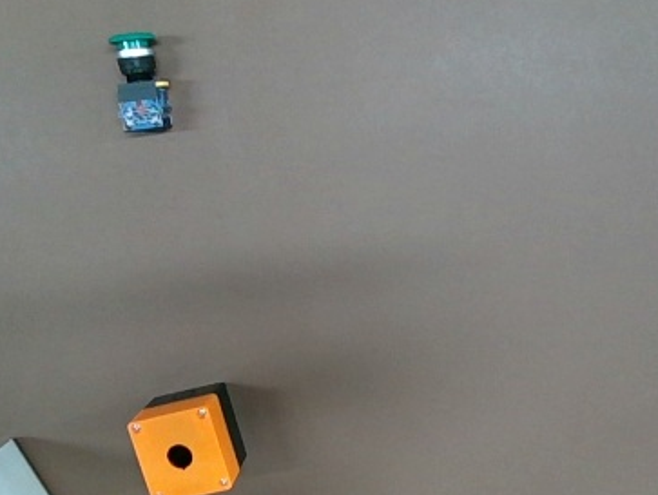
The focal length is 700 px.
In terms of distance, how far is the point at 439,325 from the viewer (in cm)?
62.3

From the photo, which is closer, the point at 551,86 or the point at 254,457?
the point at 551,86

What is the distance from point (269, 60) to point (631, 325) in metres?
0.39

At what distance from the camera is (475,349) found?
0.62 meters

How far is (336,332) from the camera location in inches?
24.97

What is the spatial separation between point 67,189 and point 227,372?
215 millimetres

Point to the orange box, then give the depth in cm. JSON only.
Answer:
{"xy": [185, 448], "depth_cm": 61.3}

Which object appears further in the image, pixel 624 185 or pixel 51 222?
pixel 51 222

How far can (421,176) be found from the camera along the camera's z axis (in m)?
0.61

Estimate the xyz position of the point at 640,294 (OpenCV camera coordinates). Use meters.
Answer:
(0.277, 0.042, 0.599)

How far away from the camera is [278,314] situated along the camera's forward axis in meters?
0.64

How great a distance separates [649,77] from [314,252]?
1.058ft

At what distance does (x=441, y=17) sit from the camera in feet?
1.92

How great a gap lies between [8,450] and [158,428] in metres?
0.17

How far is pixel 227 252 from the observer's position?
24.98 inches

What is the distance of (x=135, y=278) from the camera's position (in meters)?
0.65

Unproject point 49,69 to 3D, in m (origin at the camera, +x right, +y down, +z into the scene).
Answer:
(-0.237, -0.151, 0.628)

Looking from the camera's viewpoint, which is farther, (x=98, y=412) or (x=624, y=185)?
(x=98, y=412)
